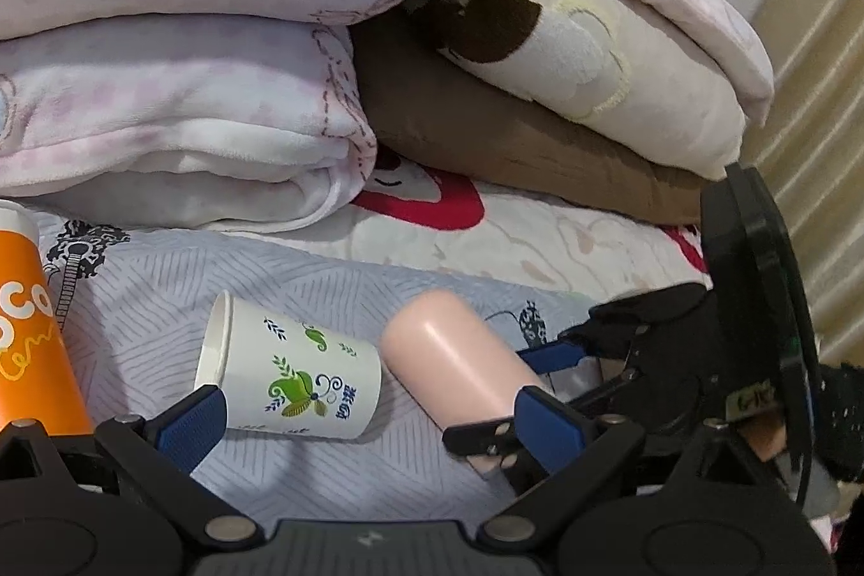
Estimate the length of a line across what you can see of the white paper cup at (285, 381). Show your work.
Actual size ≈ 5.4 cm
Opposite edges: (267, 433), (307, 323)
Size in the image = √((307 − 267)² + (433 − 323)²) = 117 px
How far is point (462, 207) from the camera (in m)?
0.47
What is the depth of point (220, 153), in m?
0.26
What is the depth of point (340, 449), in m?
0.24
